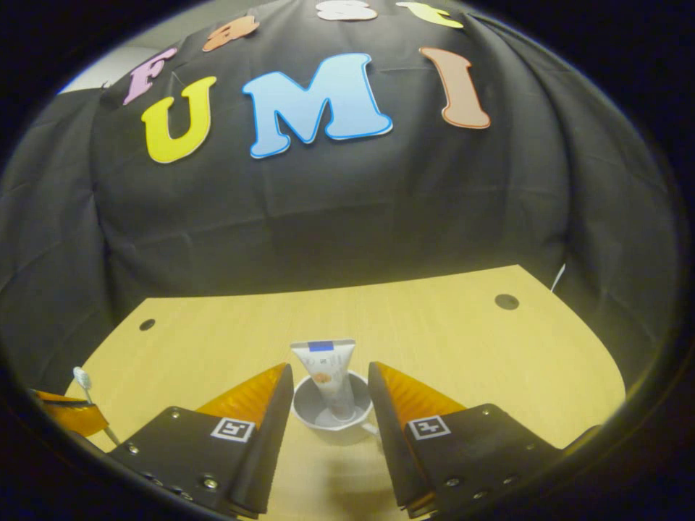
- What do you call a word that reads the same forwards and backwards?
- It is called a palindrome.
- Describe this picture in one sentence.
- A gripper with two black and orange fingers is positioned around a cup holding a white tube on a light wooden table, with colorful letters on a black cloth behind it.
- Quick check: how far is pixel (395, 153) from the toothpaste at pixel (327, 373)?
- 50.5 cm
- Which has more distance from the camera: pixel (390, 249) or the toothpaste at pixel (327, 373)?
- pixel (390, 249)
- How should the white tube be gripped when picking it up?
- Gently, without squeezing hard.
